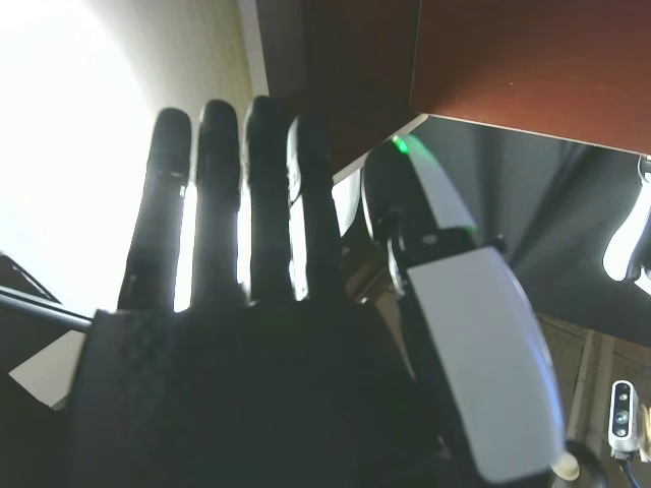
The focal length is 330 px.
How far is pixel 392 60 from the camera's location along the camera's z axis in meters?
0.322

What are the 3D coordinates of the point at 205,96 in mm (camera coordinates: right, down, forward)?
(-87, -119, 228)

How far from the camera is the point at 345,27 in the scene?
0.337m

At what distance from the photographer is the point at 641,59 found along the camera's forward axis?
22.3 cm

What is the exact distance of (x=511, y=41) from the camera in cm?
26.2

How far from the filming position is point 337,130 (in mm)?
303

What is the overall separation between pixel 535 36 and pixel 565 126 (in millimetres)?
81

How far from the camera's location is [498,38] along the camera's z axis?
265 mm

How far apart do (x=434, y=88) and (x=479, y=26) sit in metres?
0.066

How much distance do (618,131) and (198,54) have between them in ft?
1.098

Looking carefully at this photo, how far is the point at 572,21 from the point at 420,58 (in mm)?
130

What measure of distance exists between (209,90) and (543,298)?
0.965 metres

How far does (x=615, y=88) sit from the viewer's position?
24.2 cm

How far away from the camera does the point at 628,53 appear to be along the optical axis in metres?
0.225

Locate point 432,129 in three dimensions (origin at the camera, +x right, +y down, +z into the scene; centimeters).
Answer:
(25.0, -31.4, 76.1)

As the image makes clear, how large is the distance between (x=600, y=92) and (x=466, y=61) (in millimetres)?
114

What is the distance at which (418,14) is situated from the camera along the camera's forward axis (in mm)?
301

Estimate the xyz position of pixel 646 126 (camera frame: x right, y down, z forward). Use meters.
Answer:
(0.259, -0.110, 0.245)
